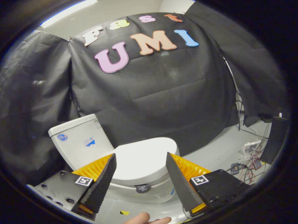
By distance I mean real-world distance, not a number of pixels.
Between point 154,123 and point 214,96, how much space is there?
0.595m

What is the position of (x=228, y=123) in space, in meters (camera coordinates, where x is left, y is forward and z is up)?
(-0.839, 0.816, -0.126)

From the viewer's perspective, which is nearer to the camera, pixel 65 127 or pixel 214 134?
pixel 65 127

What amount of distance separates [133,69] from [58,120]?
731mm

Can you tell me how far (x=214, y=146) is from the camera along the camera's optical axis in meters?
0.754

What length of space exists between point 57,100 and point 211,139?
1.466 metres

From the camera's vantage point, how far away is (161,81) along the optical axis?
74.1 centimetres

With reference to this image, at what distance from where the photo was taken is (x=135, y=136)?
2.646 feet

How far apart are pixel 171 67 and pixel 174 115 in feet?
1.431

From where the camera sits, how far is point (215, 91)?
747 millimetres

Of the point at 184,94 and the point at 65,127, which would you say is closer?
the point at 65,127

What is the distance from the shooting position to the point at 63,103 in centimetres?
61.5

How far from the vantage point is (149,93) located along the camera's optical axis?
0.754 m

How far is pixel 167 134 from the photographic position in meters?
0.798

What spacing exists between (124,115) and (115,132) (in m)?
0.191

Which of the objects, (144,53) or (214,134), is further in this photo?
(214,134)

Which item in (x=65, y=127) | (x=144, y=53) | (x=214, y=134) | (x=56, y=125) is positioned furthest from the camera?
(x=214, y=134)

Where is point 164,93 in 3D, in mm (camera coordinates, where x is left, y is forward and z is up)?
(-119, 751, 166)

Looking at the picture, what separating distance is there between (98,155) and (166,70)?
82.5 cm

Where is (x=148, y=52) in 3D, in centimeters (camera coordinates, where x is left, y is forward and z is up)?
(-0.6, 70.0, 55.0)

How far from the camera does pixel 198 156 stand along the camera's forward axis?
72.6 centimetres

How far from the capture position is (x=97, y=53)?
719 millimetres

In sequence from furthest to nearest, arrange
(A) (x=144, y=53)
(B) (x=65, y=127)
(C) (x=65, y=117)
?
(A) (x=144, y=53) → (C) (x=65, y=117) → (B) (x=65, y=127)
